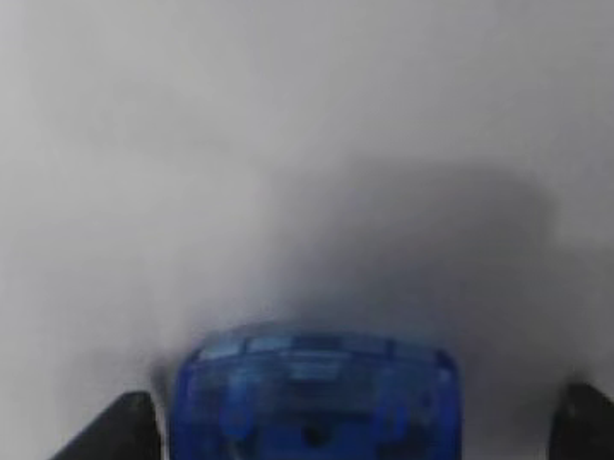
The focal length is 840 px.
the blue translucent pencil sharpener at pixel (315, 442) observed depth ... 105 millimetres
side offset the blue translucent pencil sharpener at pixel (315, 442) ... left: 5 millimetres
